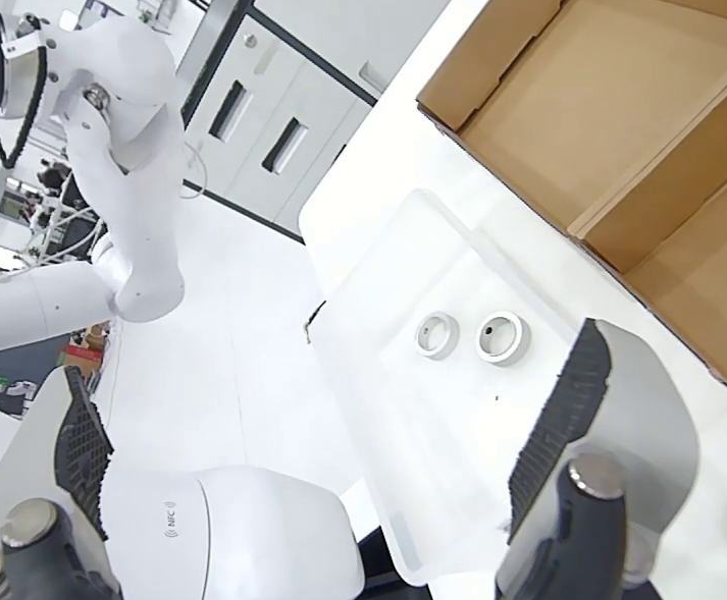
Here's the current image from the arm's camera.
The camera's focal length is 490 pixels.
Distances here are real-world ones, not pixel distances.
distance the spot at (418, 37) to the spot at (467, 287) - 72 cm.
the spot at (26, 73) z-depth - 35 cm.
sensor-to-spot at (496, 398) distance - 44 cm.
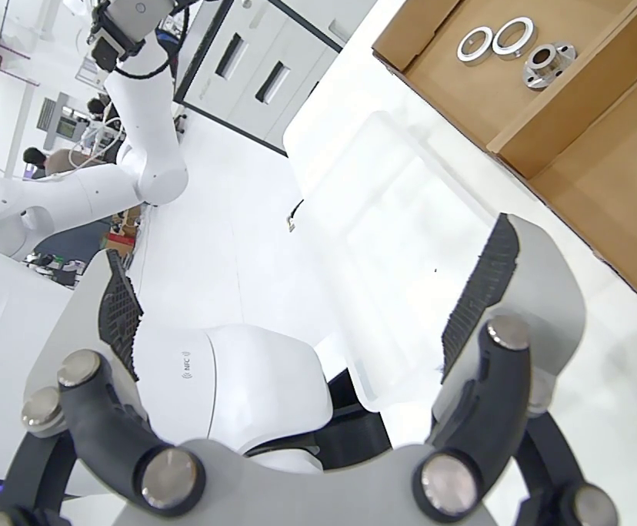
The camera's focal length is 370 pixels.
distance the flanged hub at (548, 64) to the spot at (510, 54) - 7 cm.
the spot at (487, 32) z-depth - 45 cm.
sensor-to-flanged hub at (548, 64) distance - 37 cm.
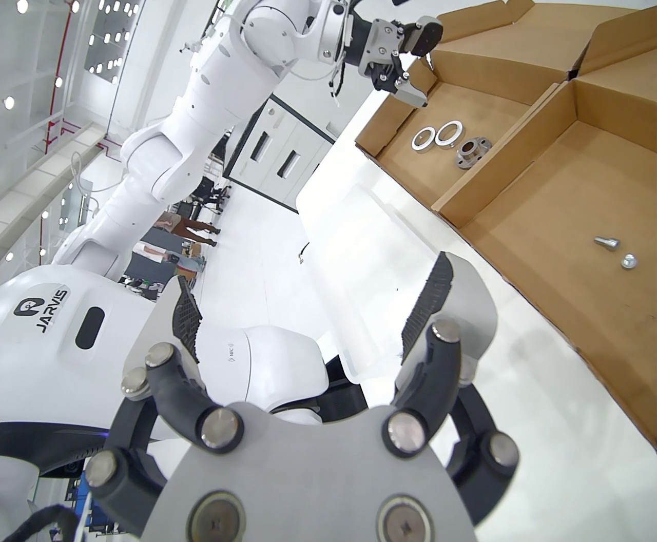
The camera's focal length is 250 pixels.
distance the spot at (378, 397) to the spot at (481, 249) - 28 cm.
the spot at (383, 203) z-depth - 52 cm.
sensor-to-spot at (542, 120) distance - 28 cm.
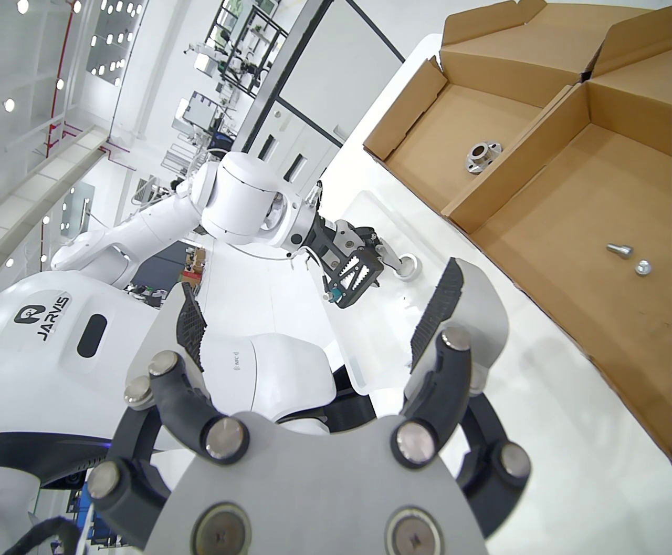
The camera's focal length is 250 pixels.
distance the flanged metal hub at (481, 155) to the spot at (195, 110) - 489 cm.
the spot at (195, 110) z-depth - 399 cm.
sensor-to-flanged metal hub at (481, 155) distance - 38 cm.
